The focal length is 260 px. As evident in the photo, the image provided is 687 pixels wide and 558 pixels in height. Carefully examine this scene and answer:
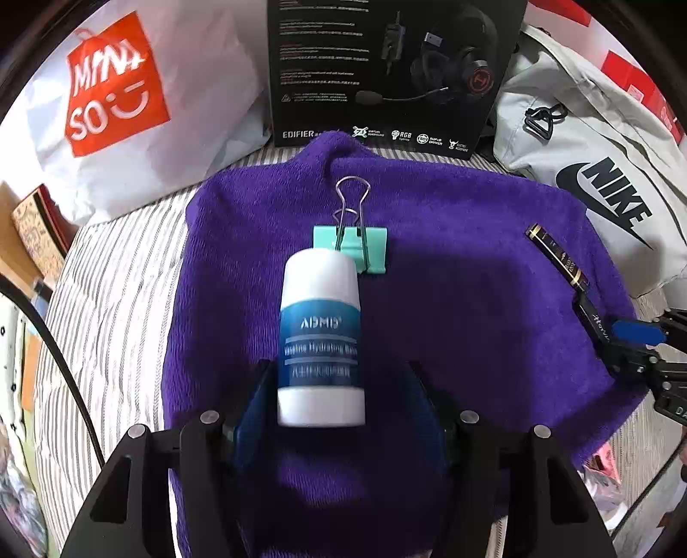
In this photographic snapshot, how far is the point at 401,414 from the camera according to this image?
11.8 centimetres

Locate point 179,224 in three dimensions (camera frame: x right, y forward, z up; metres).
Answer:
(-0.126, 0.175, 0.058)

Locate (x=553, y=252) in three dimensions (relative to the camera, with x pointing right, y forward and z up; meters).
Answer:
(0.182, 0.168, 0.038)

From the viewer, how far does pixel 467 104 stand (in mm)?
177

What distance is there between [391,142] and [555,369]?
24.3cm

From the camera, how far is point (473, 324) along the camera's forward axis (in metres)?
0.143

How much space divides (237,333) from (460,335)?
0.122 m

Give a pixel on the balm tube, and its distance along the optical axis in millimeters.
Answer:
[320, 338], 99 millimeters

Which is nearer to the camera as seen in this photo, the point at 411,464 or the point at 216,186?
the point at 411,464

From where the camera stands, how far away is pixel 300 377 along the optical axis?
0.093 meters

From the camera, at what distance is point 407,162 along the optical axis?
0.531 ft

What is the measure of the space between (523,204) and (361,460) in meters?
0.235

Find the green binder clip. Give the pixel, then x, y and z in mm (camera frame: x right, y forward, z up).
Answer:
(360, 249), at (12, 146, 27)

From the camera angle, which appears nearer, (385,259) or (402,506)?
(402,506)

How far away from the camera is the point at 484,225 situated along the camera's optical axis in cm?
18.3

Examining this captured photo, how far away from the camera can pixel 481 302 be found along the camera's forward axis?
0.150 metres

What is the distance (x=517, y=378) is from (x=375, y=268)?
11.1 centimetres

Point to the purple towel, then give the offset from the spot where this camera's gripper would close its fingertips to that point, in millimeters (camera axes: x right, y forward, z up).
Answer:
(464, 300), offset (77, 19, 33)

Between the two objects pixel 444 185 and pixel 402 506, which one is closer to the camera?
pixel 402 506

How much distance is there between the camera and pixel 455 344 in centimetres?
13.7
